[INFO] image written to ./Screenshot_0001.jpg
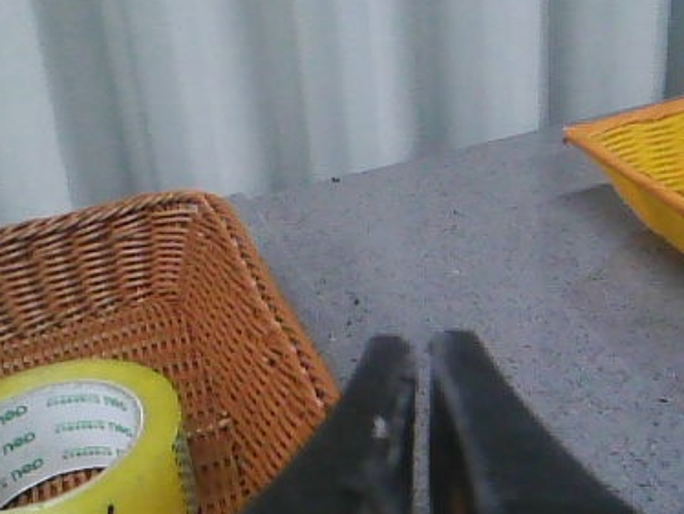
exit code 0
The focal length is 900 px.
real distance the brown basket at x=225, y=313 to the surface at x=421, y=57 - 35 centimeters
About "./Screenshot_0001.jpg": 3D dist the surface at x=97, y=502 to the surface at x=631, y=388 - 26 centimeters
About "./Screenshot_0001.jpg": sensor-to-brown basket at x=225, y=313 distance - 48 centimeters
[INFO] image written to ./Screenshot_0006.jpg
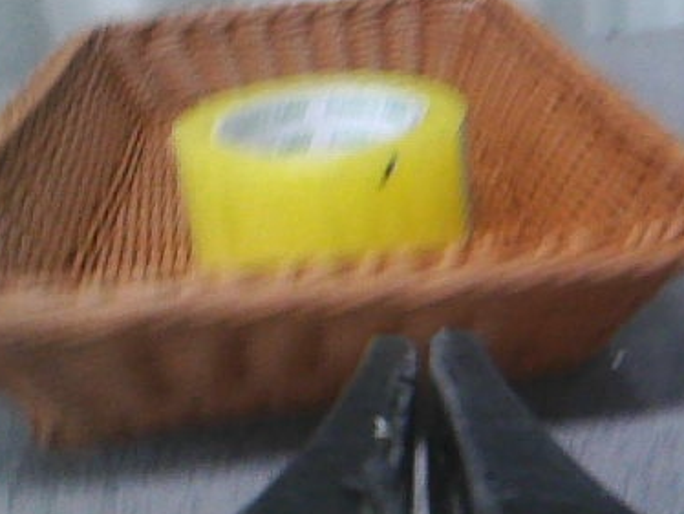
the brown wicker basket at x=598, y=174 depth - 32 centimeters
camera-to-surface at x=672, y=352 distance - 30 centimeters
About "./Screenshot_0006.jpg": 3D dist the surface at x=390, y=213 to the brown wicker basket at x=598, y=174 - 9 centimeters
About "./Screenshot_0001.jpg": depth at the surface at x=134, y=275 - 55 centimeters
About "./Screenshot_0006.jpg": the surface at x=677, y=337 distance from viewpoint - 31 centimeters
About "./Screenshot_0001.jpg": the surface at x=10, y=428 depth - 40 centimeters
